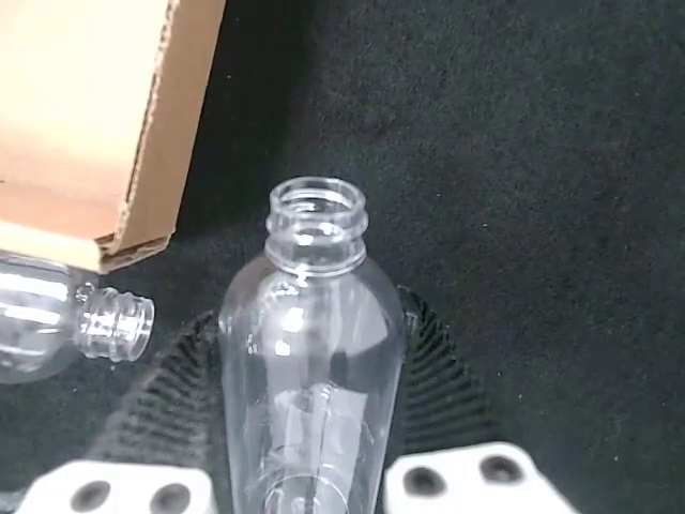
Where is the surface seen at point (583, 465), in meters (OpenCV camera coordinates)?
(0.089, 0.076, 0.174)

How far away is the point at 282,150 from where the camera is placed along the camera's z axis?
15.9cm

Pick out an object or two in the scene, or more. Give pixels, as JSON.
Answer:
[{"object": "open bottle", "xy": [315, 245]}]

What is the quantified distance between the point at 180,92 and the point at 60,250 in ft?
0.157

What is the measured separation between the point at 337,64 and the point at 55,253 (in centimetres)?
10.0

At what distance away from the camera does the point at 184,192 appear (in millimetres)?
160

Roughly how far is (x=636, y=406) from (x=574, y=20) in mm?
133

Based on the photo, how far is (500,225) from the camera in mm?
164

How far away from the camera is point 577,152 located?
0.162m

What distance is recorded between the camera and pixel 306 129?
15.9 cm

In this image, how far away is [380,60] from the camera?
0.515 ft

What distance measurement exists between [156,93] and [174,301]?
3.07 inches

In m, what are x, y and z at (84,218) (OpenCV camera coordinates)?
(-0.066, -0.009, 0.128)

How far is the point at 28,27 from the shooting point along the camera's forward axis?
15.1cm

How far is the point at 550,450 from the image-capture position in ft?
0.569
